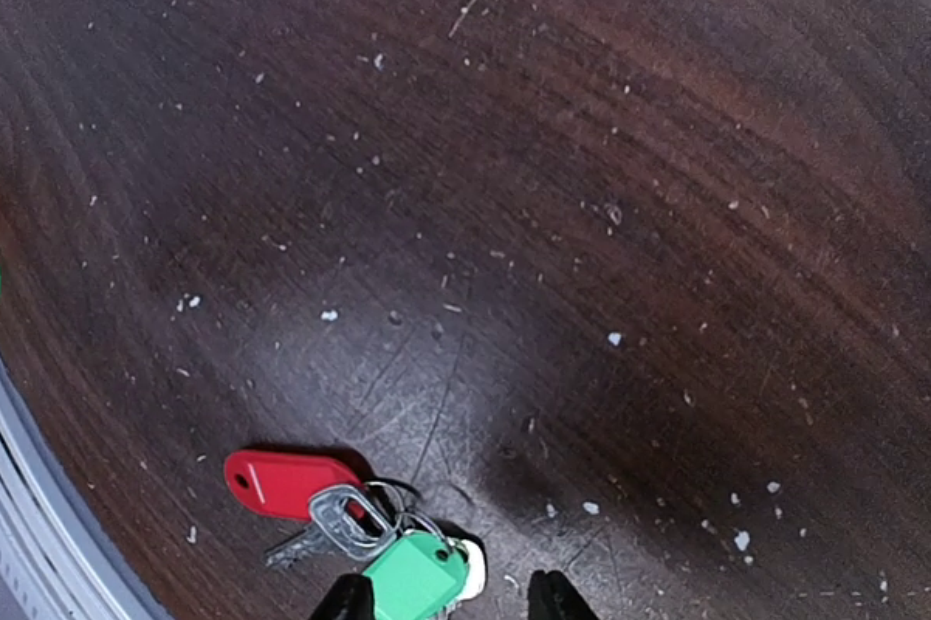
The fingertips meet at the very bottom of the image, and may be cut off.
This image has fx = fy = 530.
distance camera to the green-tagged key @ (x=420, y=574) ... 12.8 cm
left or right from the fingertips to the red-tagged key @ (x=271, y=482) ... left
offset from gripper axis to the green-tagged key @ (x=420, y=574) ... left 0.7 cm; down 2.7 cm
